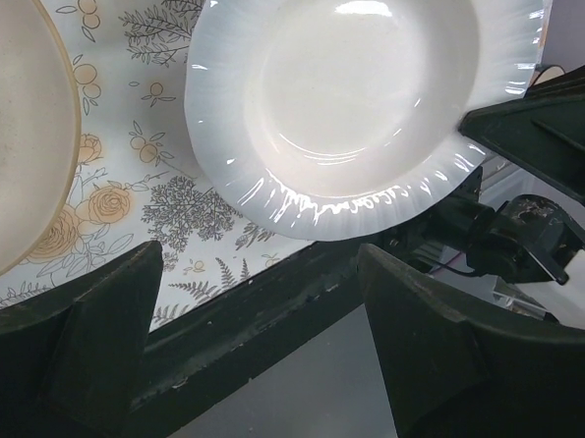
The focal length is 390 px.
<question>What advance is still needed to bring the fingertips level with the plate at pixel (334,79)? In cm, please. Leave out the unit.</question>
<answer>10.1</answer>
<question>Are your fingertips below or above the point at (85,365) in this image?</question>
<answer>above</answer>
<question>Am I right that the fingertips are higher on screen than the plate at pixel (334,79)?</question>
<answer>no</answer>
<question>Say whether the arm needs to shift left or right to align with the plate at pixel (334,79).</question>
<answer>right</answer>
